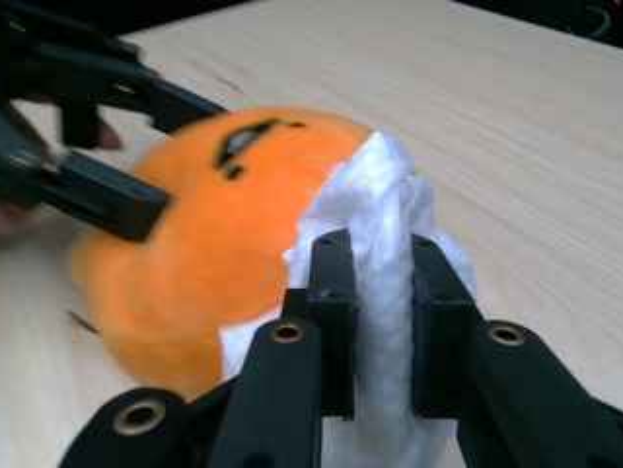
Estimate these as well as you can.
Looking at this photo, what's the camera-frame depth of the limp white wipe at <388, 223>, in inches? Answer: 3.5 in.
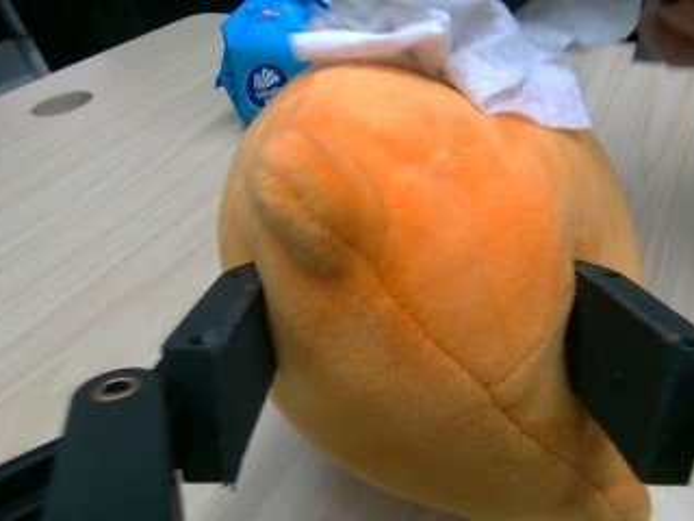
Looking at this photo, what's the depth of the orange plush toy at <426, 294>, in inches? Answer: 2.9 in.
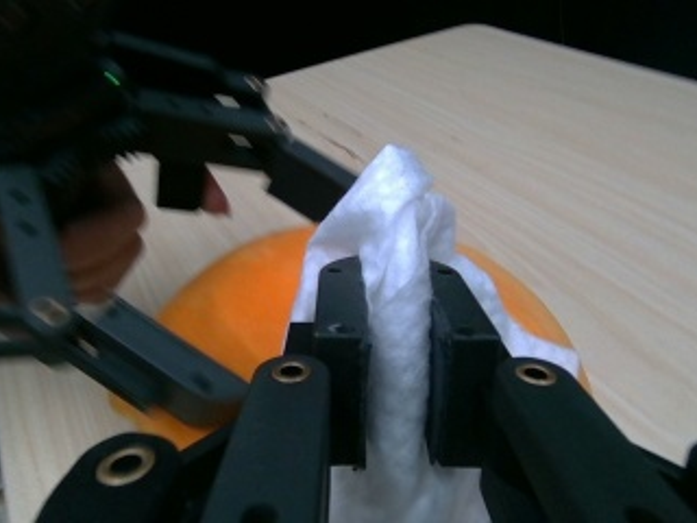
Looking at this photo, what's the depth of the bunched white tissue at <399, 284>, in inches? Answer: 3.4 in.
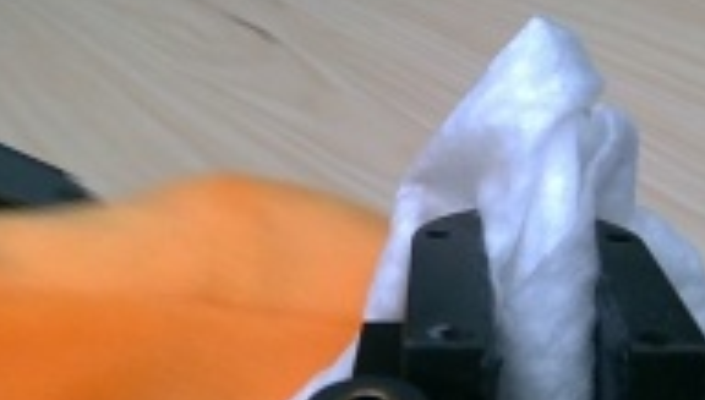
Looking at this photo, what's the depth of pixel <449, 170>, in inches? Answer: 4.3 in.
